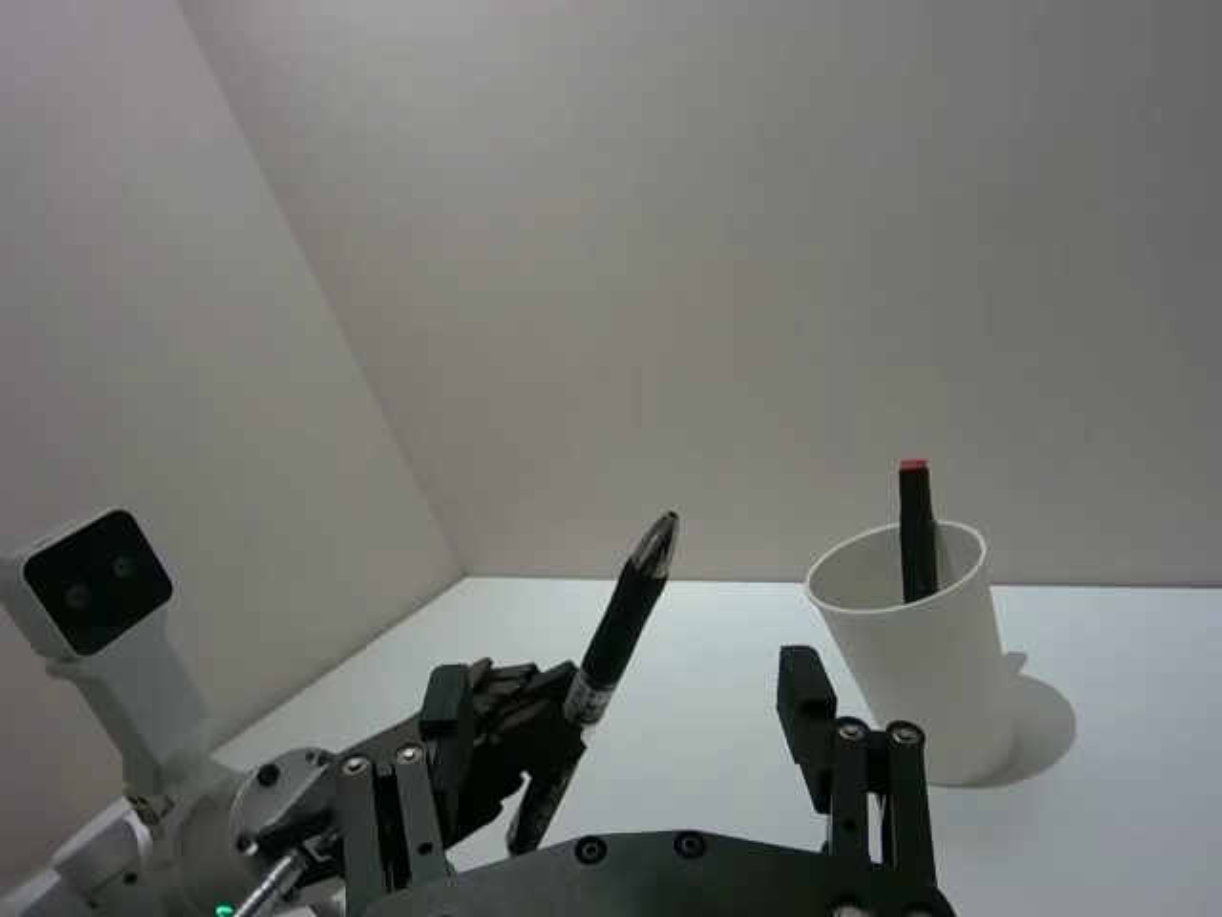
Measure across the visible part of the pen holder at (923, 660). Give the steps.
Physical span ~ 13.0 cm
Edge pixels: (888, 525), (932, 782)
Span in the image = sqrt((932 - 888)**2 + (782 - 525)**2) = 261 px
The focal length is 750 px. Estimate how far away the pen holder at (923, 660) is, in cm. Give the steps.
Distance from the camera = focal length * physical span / span in the image = 750 * 13.0 / 261 = 37.4 cm
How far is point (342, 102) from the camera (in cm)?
71.3
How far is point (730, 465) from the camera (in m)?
0.627
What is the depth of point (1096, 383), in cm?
41.7
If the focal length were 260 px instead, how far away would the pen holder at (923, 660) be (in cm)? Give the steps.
Distance from the camera = focal length * physical span / span in the image = 260 * 13.0 / 261 = 13.0 cm
